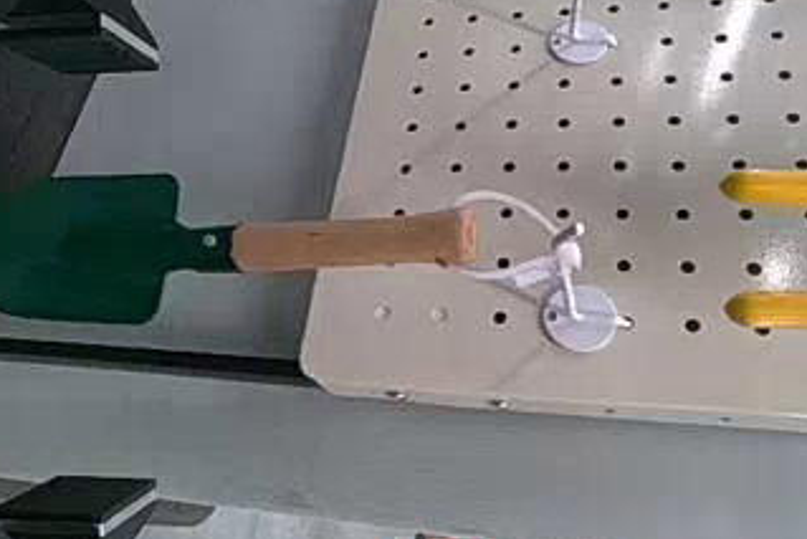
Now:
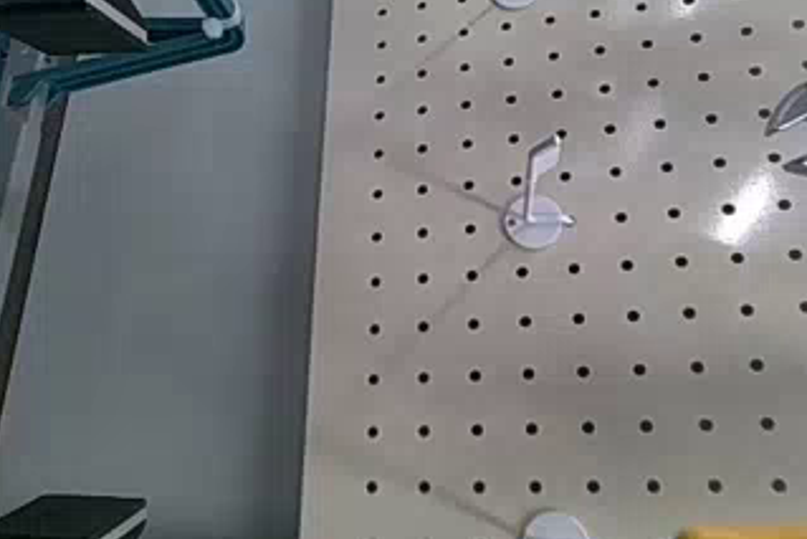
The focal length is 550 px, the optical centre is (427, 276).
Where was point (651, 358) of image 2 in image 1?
[691, 156]
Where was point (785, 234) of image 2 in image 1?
out of view
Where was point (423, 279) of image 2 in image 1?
[465, 88]
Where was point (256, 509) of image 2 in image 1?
[267, 310]
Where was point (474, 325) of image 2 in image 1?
[512, 125]
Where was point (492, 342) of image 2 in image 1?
[528, 140]
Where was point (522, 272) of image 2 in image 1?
[564, 83]
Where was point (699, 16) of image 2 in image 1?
out of view
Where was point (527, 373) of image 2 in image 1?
[562, 165]
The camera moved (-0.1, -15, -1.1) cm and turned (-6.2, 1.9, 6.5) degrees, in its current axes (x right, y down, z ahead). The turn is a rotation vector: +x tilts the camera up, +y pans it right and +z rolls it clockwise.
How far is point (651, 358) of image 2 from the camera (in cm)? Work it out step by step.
Match in image 1: (691, 156)
Lens distortion: small
Corrected for the turn = (691, 156) rotated by (6.2, -1.9, -6.5) degrees = (658, 65)
Shift in y = 65 - 358 = -293 px
Pixels from centre = 65 - 276 = -211 px
Depth = (focal length * move down - pixels from centre * move ahead) / shift = (550 * (-15) - (-211) * (-1.1)) / (-293) = (-8250 - 232.1) / (-293) = -8482.1 / (-293) = 28.9 cm
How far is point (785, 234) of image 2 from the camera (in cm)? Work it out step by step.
Match in image 1: out of view, so can't triangulate
Depth by eye ~ 29.4 cm
